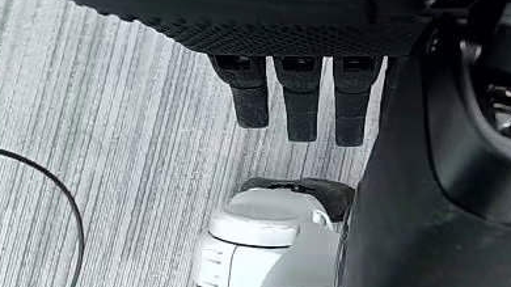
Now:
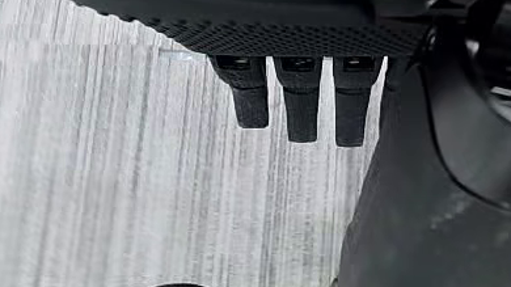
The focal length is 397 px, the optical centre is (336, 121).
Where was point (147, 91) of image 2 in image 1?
out of view
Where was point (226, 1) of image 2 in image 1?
on the gripper
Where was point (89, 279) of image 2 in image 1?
out of view
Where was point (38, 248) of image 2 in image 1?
out of view
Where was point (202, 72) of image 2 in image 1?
out of view
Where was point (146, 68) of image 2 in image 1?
out of view
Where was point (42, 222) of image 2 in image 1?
out of view
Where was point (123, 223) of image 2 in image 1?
out of view
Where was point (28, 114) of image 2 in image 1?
out of view
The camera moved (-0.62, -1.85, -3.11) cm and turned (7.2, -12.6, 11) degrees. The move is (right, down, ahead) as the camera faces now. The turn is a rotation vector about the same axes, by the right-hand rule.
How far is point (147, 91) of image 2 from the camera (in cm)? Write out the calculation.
In image 1: out of view, so can't triangulate
Depth: about 67.5 cm
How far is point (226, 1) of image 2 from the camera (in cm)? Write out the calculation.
In image 1: it moves with the camera, so can't triangulate
Depth: about 6.1 cm
